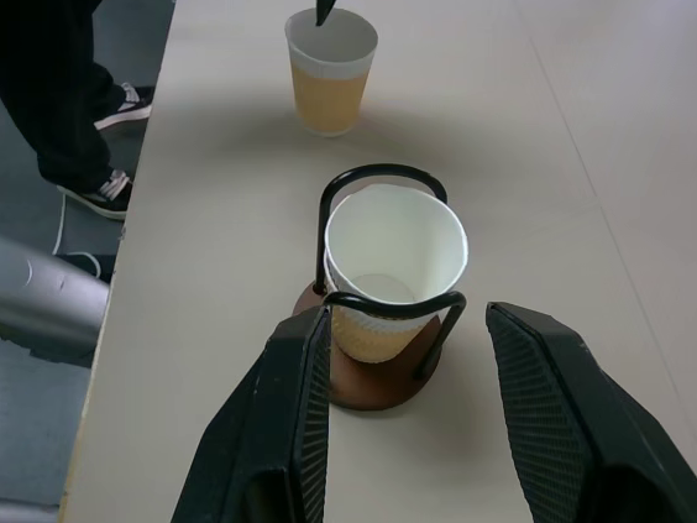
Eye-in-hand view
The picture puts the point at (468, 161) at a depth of 43.1 centimetres.
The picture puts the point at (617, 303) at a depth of 36.9 centimetres.
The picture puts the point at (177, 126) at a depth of 41.8 centimetres.
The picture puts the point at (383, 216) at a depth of 28.7 centimetres.
